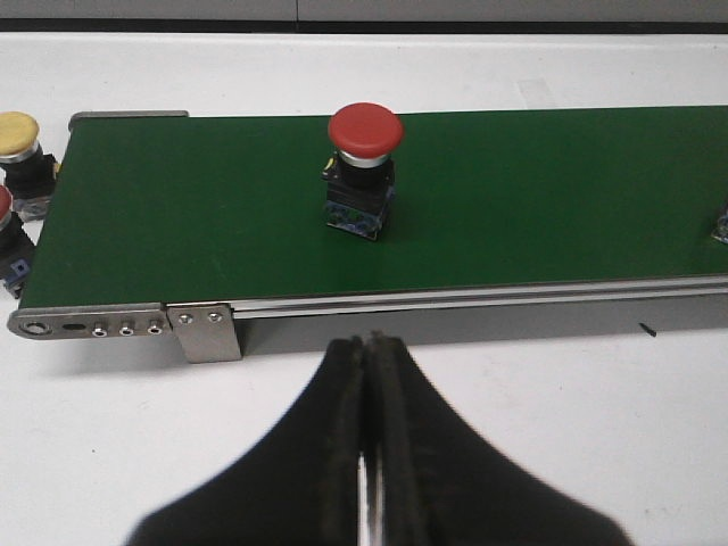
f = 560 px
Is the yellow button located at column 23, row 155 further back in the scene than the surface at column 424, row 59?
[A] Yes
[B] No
B
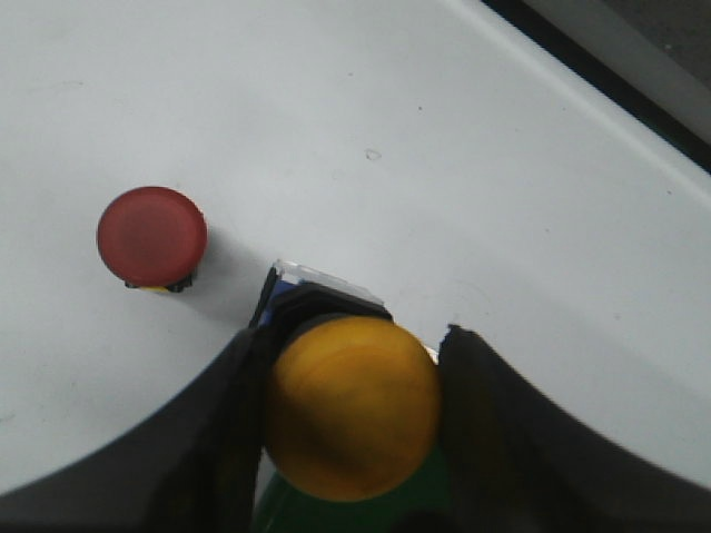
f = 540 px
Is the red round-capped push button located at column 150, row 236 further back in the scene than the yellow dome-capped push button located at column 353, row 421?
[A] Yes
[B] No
A
